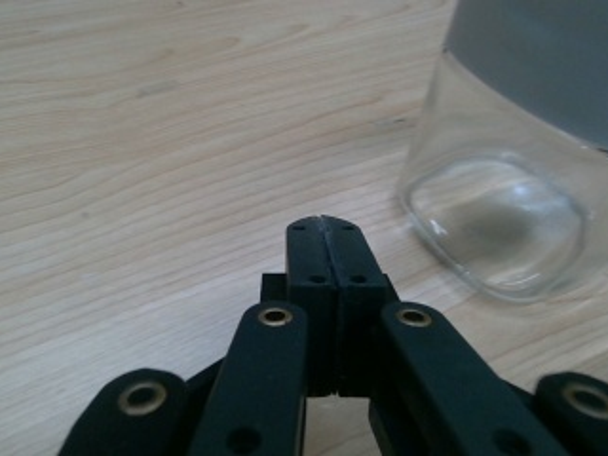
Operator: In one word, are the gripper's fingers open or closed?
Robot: Closed
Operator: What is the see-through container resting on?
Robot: A light wooden surface
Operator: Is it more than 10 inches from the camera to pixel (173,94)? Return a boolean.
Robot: False
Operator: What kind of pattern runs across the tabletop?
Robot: It has a pale wood-grain pattern with fine streaks.
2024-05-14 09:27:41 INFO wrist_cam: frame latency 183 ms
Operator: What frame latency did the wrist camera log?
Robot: 183 ms
